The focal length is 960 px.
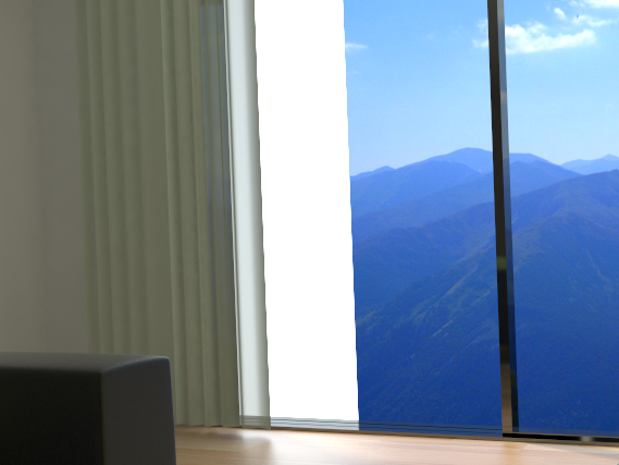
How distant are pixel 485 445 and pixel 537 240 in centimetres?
636

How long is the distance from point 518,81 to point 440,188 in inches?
54.8

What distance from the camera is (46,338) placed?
5.07 metres

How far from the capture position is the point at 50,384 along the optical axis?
203 centimetres

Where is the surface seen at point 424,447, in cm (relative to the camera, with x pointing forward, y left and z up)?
(392, -47, -88)

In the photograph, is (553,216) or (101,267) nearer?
(101,267)

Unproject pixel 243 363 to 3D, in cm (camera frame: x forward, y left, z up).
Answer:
(436, 30, -59)

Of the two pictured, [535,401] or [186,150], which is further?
[535,401]

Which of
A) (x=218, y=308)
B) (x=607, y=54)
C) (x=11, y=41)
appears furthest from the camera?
(x=607, y=54)

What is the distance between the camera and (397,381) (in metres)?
10.2

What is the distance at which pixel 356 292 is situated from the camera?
10.1 m

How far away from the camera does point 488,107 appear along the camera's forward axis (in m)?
10.1

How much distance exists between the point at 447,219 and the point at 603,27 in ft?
8.30

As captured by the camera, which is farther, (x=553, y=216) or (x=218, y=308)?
(x=553, y=216)

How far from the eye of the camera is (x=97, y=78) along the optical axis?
15.6 feet

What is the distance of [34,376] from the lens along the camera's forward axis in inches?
80.5

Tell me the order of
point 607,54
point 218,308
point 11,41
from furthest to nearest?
point 607,54 → point 11,41 → point 218,308

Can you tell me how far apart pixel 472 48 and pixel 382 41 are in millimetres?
957

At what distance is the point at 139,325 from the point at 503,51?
211 cm

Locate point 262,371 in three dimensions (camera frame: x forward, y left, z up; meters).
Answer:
(4.34, 0.21, -0.62)

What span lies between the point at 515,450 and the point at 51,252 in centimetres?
260

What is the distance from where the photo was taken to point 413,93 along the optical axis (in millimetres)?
10201

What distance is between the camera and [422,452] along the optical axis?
3821 millimetres
